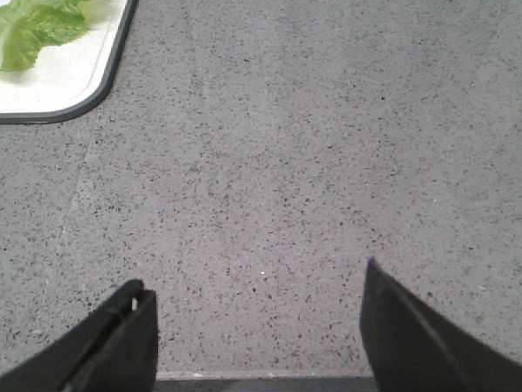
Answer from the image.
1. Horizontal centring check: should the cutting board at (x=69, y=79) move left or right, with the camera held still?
right
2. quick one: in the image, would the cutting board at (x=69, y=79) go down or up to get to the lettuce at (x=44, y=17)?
up
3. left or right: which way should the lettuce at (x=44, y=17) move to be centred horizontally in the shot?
right
